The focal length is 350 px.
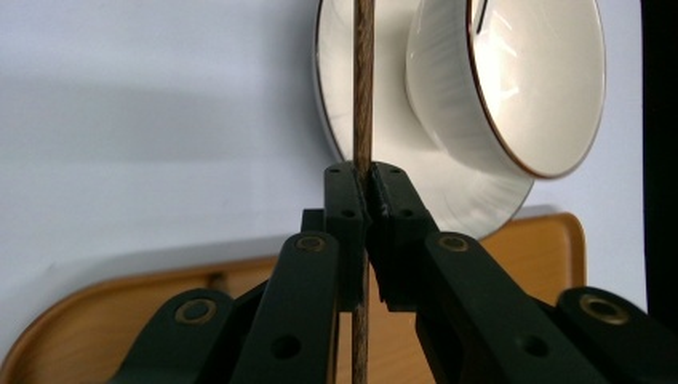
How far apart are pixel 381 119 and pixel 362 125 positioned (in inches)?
3.46

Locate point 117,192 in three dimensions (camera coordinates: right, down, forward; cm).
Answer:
(-8.3, 0.0, 12.9)

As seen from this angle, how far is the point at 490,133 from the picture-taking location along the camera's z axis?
13.7cm

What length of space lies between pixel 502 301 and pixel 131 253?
0.430 ft

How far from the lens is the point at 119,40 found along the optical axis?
12.8 centimetres

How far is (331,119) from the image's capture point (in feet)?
0.52

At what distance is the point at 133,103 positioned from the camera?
0.13m

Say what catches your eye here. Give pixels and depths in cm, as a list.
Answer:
- stick (363, 96): 10.1 cm

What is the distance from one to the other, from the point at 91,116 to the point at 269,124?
68mm

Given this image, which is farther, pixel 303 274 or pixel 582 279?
pixel 582 279

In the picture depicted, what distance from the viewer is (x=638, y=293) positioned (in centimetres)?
40.9

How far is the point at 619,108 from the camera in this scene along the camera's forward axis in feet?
1.22

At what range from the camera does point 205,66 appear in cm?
14.6

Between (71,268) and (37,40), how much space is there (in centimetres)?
7.8

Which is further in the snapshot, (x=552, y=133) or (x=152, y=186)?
(x=552, y=133)

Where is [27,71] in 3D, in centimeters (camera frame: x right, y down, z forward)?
(-10.4, -4.0, 11.5)

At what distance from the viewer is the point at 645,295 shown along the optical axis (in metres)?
0.42

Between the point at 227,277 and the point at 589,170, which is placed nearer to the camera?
the point at 227,277
